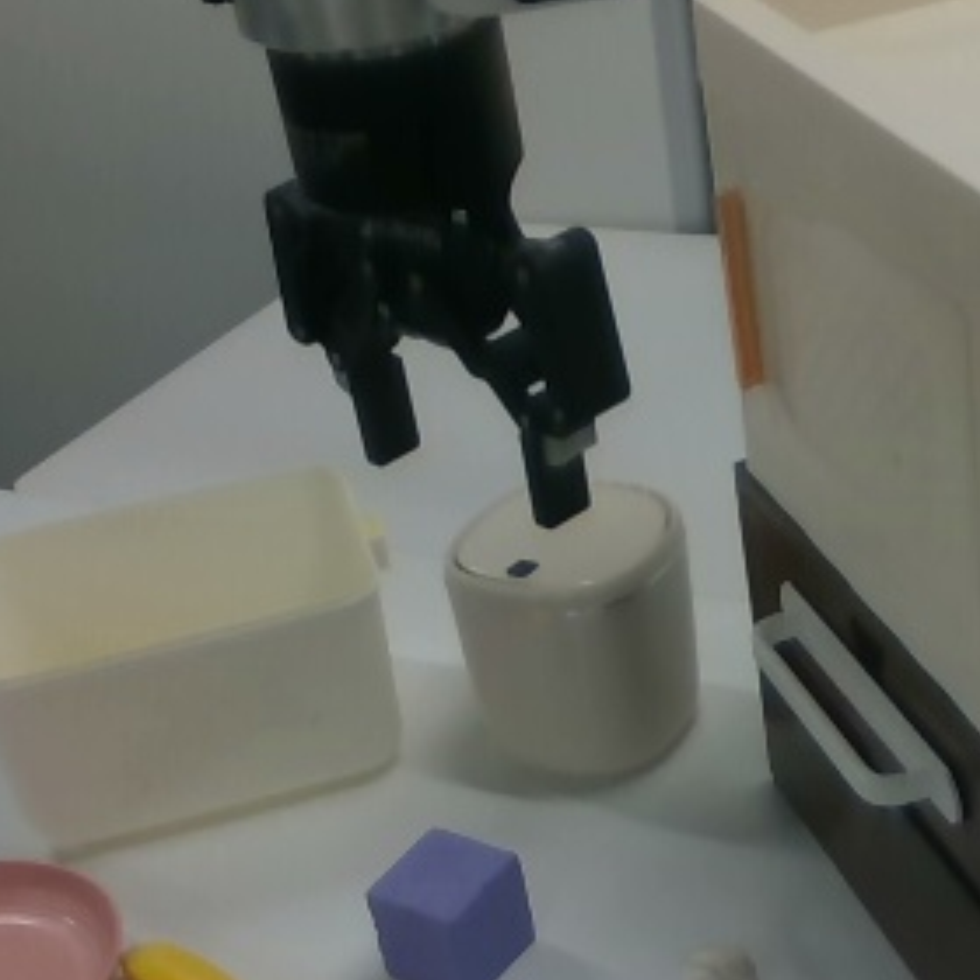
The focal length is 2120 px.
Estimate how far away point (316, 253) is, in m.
0.750
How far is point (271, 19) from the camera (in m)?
0.634
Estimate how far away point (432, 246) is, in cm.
68.9
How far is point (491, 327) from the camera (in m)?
0.706
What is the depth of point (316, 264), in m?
0.752
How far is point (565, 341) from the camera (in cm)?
66.9
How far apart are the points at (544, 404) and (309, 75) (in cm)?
12.5
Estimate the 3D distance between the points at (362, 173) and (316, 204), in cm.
2.5
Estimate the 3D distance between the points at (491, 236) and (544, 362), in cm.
4.5
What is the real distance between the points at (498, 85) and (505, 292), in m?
0.067
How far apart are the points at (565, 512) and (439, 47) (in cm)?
15.5
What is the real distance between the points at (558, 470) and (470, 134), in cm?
11.3
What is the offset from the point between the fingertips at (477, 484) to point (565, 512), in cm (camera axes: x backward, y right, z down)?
4.2, 3.3, 1.4
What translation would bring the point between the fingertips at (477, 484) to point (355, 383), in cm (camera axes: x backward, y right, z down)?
-0.3, -4.4, -3.7
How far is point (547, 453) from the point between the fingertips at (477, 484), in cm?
5.8
